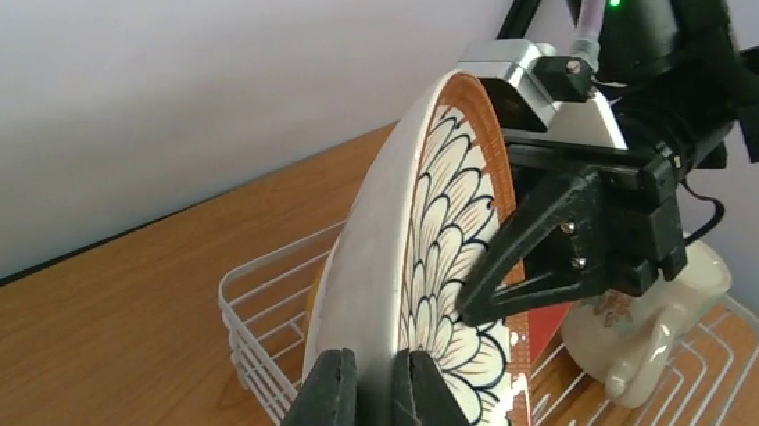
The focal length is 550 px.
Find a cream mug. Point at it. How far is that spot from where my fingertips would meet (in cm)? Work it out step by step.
Where the fingertips would meet: pixel (372, 385), depth: about 9.5 cm
Cream mug: pixel (620, 336), depth: about 48.5 cm
Ahead = object depth - fingertip depth = 48.5 - 9.5 = 39.0 cm
Right of the fingertips: about 22.9 cm
Down from the fingertips: about 10.0 cm
Distance = sqrt(ahead^2 + right^2 + down^2) = sqrt(39.0^2 + 22.9^2 + 10.0^2) = 46.3 cm
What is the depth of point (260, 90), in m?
0.554
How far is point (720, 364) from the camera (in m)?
0.615
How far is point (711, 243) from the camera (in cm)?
75.4
